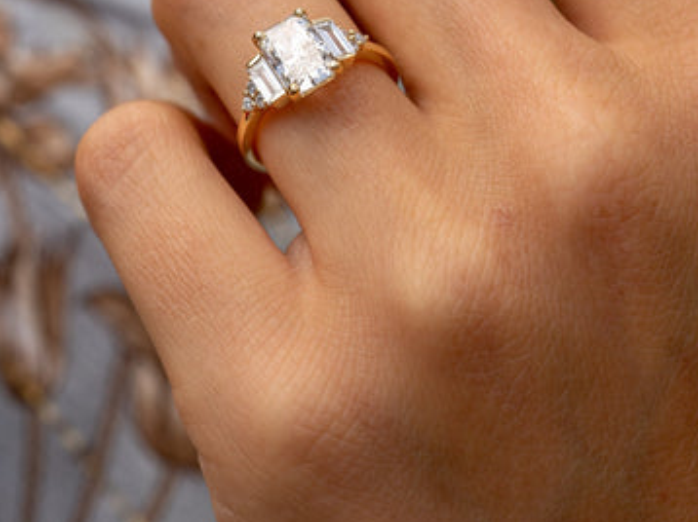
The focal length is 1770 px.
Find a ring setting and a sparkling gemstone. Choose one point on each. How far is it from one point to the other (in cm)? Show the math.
Ring setting: at (299, 69), depth ≈ 17.6 cm
Sparkling gemstone: at (297, 53), depth ≈ 17.9 cm
Difference across the image ≈ 0.2 cm
Depth difference = 17.9 − 17.6 = 0.3 cm
Total distance = √(difference across the image² + depth difference²) = √(0.2² + 0.3²) = 0.4 cm
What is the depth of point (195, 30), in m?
0.191
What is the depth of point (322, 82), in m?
0.179
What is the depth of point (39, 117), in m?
0.256
